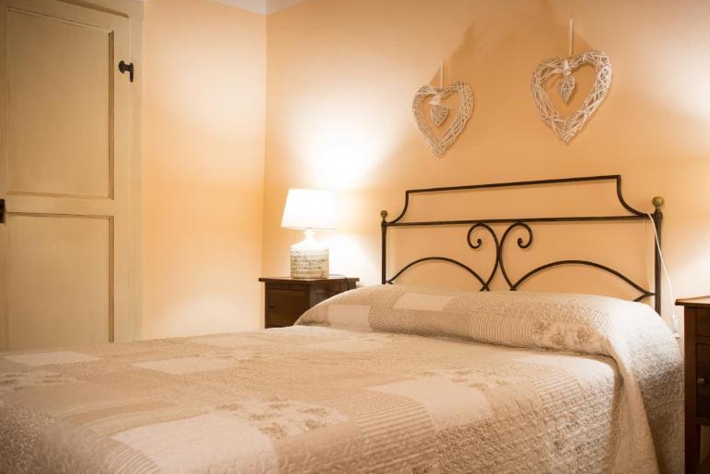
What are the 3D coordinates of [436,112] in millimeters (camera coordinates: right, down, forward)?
(384, -581, 3247)

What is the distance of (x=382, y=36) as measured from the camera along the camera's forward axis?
11.8 feet

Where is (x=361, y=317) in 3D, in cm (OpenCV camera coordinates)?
(3, 32, 274)

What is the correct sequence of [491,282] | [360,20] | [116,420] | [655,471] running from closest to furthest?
1. [116,420]
2. [655,471]
3. [491,282]
4. [360,20]

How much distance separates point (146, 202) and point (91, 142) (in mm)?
418

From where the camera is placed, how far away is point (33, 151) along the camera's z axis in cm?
341

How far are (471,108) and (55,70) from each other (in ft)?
6.68

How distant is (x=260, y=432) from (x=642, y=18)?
6.98ft

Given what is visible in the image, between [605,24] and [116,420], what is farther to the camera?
[605,24]

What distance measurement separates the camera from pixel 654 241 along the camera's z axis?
2490 millimetres

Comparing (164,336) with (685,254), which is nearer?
(685,254)

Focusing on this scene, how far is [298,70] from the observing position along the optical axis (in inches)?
161

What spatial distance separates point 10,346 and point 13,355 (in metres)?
1.36

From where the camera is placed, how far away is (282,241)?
4178 millimetres

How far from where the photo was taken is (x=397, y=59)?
11.5 feet

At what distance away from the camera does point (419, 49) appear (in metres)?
3.39

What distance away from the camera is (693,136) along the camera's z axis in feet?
7.88

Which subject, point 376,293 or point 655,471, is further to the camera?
point 376,293

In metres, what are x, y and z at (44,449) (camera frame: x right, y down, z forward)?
(-0.58, 0.39, 1.31)

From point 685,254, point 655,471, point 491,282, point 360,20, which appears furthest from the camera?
point 360,20

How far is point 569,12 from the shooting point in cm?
276

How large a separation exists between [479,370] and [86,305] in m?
2.41

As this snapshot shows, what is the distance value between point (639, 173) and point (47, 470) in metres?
2.16
